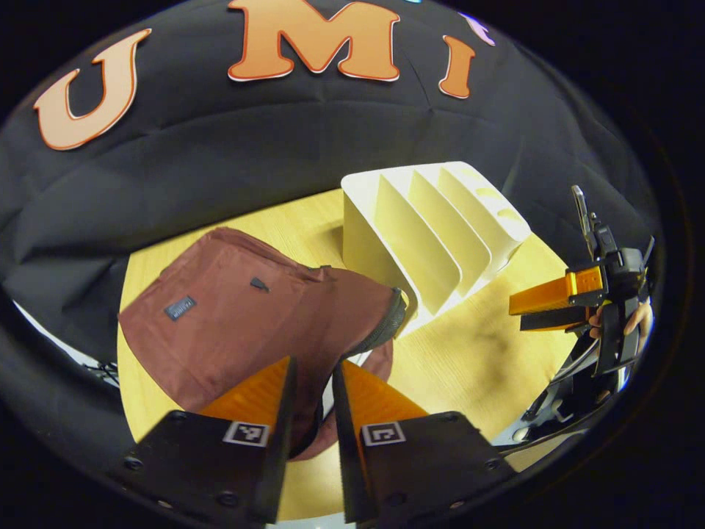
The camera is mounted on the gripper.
farther from camera: the spot at pixel (371, 424) or the maroon schoolbag near (250, 324)?
Options: the maroon schoolbag near (250, 324) | the spot at pixel (371, 424)
the maroon schoolbag near (250, 324)
How far from the camera would you say the pale wooden worktop near (471, 360) is?
Options: 549 millimeters | 344 millimeters | 136 millimeters | 216 millimeters
344 millimeters
Judging by depth only, is the spot at pixel (321, 204) nearer to the viewer than the spot at pixel (247, 121)?
Options: Yes | No
No
Give the 3D distance separating the maroon schoolbag near (250, 324) and the pale wooden worktop near (471, 360).
Options: 376 millimeters | 187 millimeters
376 millimeters
Checking: how far is the spot at pixel (358, 248) from my camera right now?
Options: 224 millimeters | 379 millimeters
379 millimeters
Which of these two is further from the camera: the spot at pixel (253, 402), the spot at pixel (224, 140)?
Options: the spot at pixel (253, 402) | the spot at pixel (224, 140)
the spot at pixel (224, 140)
